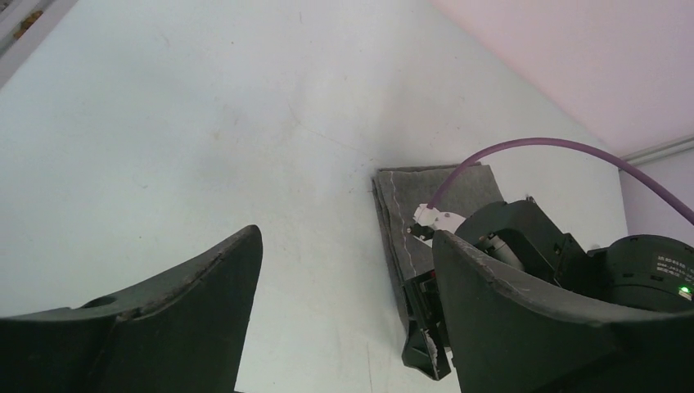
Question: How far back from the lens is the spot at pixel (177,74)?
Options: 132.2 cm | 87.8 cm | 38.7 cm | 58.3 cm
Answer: 38.7 cm

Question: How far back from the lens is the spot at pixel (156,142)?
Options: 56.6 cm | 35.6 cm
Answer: 35.6 cm

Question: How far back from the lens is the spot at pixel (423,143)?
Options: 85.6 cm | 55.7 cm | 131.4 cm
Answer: 55.7 cm

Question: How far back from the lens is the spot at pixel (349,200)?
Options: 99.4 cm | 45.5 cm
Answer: 45.5 cm

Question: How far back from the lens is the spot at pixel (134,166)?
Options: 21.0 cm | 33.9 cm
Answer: 33.9 cm

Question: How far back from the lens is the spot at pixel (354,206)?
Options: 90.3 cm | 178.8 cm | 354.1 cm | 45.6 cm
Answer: 45.6 cm

